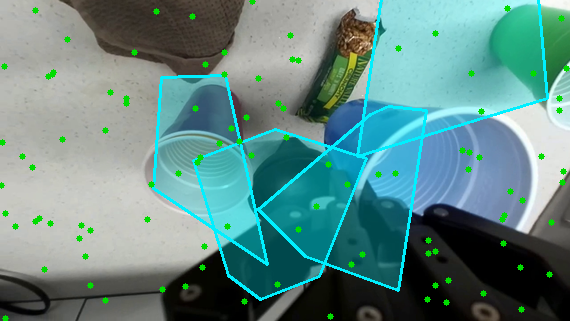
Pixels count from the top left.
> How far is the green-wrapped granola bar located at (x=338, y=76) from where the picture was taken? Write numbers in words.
thirty-four centimetres
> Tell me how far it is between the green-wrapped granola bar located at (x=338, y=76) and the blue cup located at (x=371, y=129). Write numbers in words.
nineteen centimetres
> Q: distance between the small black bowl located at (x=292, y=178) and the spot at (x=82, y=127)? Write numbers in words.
twenty-six centimetres
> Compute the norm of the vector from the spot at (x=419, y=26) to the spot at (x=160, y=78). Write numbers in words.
twenty-eight centimetres
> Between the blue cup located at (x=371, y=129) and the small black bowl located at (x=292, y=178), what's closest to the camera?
the blue cup
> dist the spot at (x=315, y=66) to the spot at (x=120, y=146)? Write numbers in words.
twenty-six centimetres
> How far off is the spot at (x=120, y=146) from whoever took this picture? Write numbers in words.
forty-one centimetres
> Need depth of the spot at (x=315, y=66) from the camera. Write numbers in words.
thirty-six centimetres
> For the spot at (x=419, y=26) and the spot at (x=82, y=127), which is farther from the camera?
the spot at (x=82, y=127)
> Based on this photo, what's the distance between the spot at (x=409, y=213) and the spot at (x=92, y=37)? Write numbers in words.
thirty-five centimetres
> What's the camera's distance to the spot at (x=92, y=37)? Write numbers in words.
thirty-three centimetres
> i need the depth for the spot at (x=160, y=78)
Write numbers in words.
thirty-six centimetres
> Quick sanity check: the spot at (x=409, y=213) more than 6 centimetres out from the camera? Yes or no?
yes
